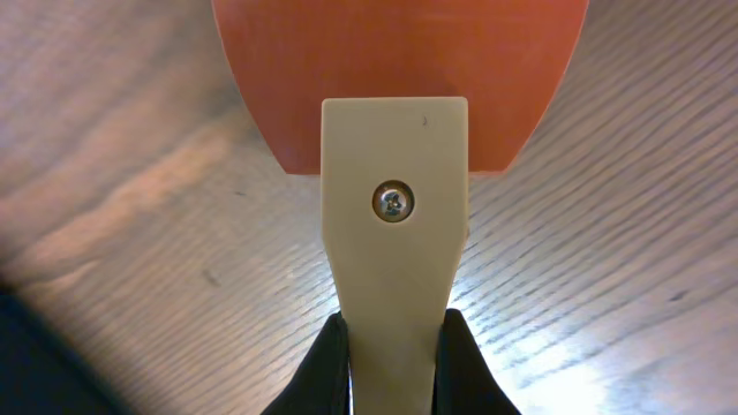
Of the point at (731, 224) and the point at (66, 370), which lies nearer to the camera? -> the point at (731, 224)
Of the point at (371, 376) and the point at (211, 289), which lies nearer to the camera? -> the point at (371, 376)
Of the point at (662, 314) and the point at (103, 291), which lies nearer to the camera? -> the point at (662, 314)
